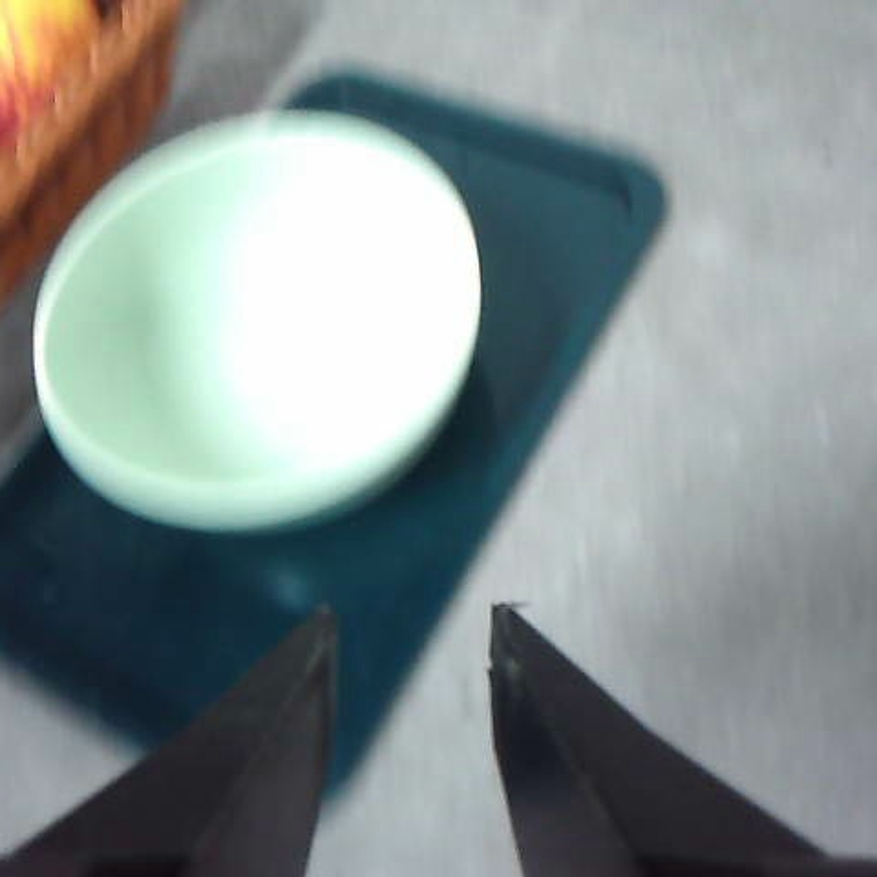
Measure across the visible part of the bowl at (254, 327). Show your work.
Actual size ≈ 12.8 cm
Edge pixels: (35, 320), (477, 320)
Apparent size = 477 - 35 = 442 px
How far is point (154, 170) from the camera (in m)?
0.257
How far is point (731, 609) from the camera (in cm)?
24.9
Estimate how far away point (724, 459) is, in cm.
26.7
